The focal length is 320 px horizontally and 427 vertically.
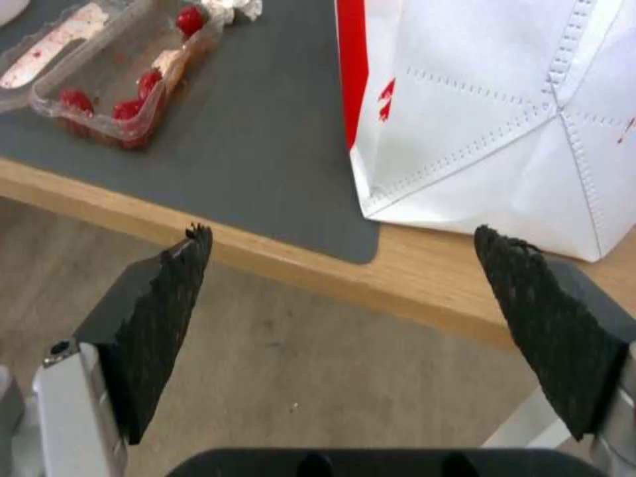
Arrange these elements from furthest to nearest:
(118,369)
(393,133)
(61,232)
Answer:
(61,232)
(393,133)
(118,369)

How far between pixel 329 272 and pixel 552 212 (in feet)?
0.544

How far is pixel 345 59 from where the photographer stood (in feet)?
0.817

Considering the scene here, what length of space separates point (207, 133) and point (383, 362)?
90.3cm

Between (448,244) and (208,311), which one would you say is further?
(208,311)

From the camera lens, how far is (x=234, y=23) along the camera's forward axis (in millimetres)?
438

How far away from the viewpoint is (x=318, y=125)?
344mm

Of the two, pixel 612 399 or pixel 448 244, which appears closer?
pixel 612 399

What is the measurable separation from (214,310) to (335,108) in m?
0.878

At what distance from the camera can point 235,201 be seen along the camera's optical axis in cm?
28.1

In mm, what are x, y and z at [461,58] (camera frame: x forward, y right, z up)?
(196, 87, 83)

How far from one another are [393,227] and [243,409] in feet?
2.767

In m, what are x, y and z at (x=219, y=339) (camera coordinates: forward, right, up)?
(1.050, -0.326, -0.248)

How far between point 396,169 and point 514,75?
0.086 m

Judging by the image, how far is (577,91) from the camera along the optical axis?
18.8 cm

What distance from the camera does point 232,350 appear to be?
103.8cm

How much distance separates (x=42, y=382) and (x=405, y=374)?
109.0cm

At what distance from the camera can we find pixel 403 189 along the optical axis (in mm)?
250

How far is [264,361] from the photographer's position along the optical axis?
103.1 cm

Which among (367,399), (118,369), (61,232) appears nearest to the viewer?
(118,369)

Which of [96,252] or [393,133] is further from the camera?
[96,252]

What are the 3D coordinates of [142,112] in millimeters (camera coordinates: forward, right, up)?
(280, -154, 83)

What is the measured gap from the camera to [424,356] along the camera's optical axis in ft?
3.589
